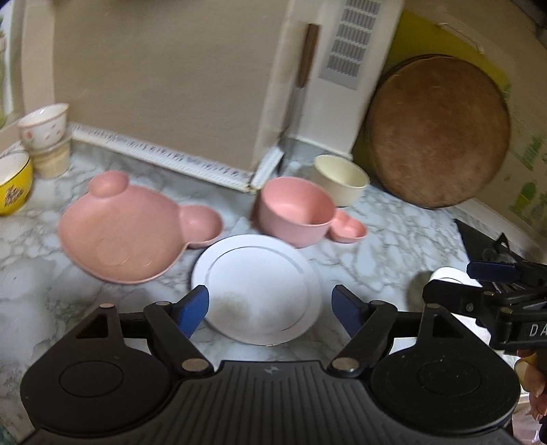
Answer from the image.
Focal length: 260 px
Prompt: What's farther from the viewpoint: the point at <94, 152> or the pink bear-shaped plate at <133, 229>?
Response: the point at <94, 152>

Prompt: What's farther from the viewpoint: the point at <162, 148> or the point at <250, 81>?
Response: the point at <162, 148>

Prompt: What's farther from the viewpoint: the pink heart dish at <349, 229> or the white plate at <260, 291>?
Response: the pink heart dish

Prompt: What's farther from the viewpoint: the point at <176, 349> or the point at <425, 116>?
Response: the point at <425, 116>

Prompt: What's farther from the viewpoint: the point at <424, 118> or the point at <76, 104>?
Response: the point at <424, 118>

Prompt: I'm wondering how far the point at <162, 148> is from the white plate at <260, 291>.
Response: 268 millimetres

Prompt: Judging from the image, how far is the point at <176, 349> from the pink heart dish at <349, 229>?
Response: 400 millimetres

